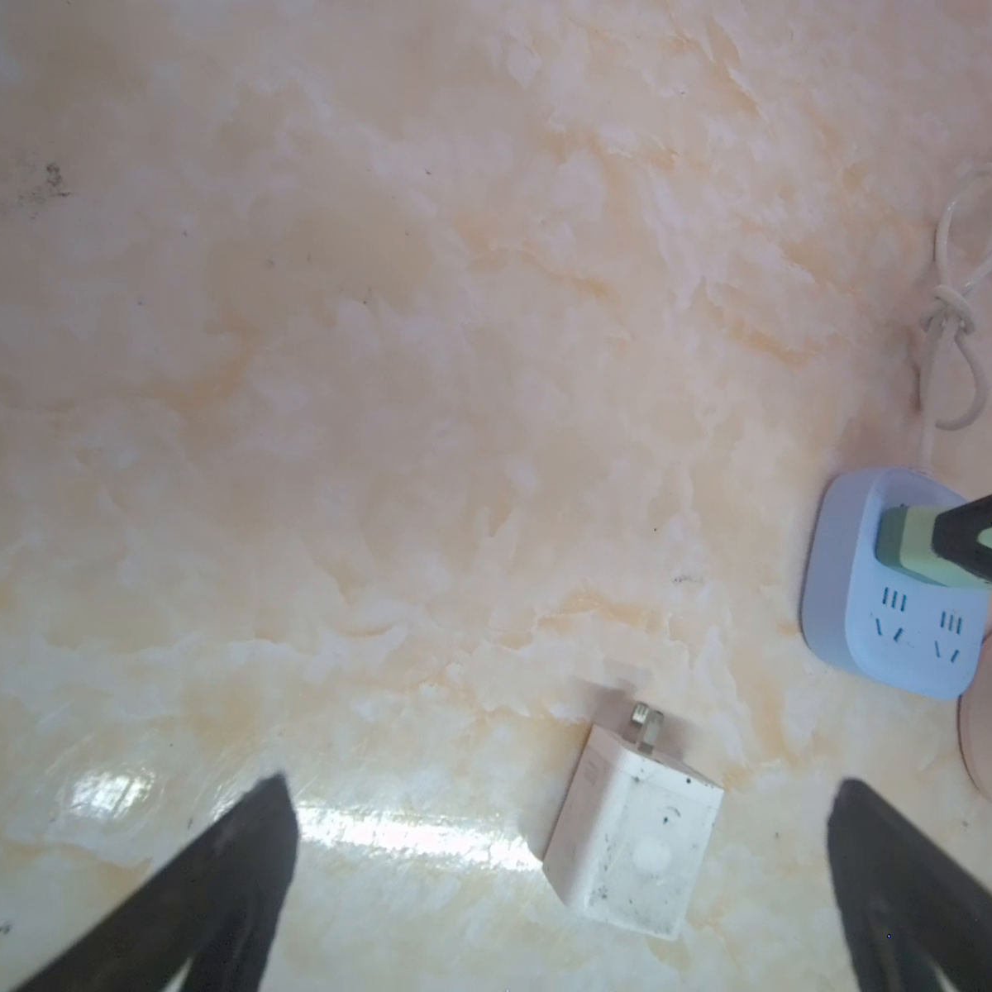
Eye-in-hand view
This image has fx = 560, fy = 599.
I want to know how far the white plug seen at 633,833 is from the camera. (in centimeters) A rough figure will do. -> Approximately 21 centimeters.
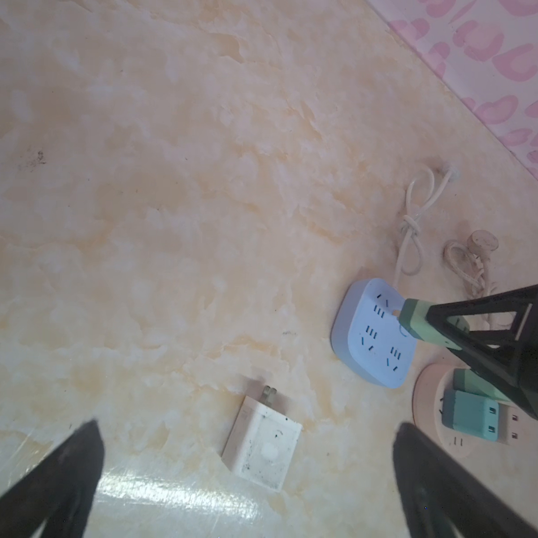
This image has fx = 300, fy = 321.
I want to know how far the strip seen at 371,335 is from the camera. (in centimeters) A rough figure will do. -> Approximately 33 centimeters.
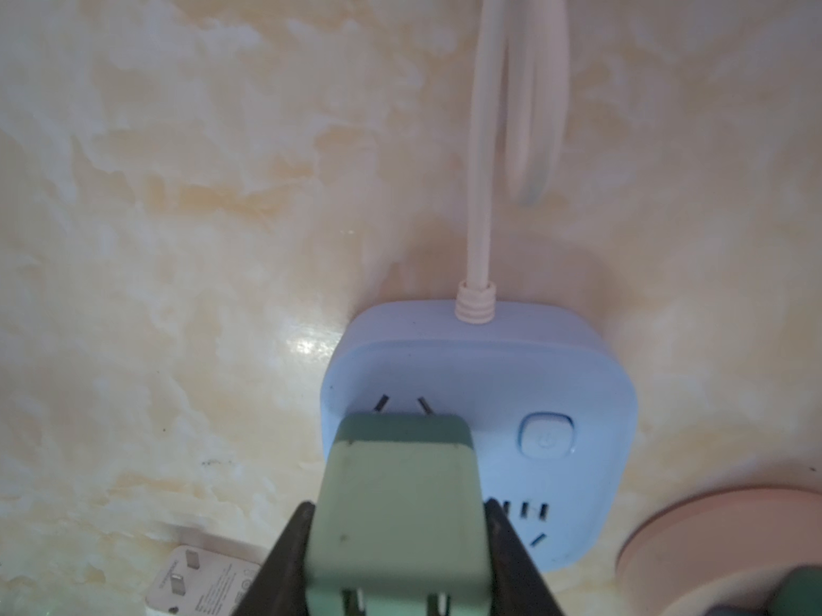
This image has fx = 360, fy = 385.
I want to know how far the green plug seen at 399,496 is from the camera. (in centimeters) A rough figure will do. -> Approximately 9 centimeters.
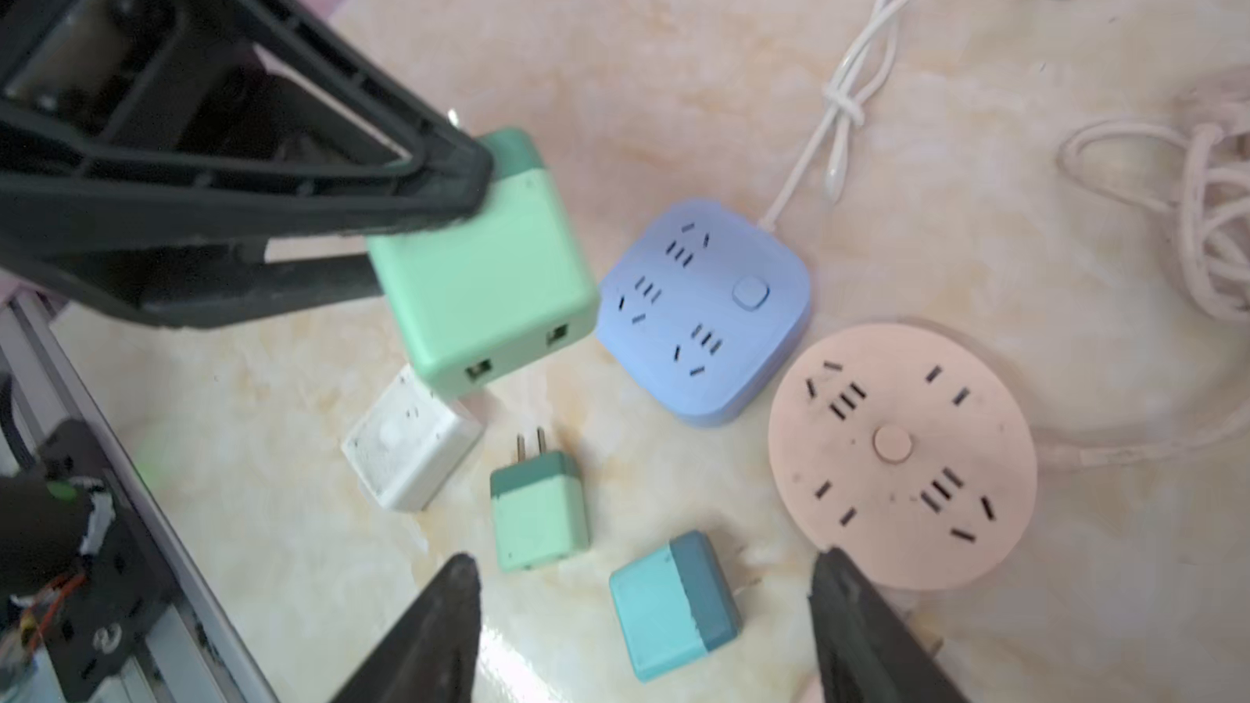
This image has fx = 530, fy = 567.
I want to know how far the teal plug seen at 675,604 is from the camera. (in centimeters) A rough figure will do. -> Approximately 22 centimeters.
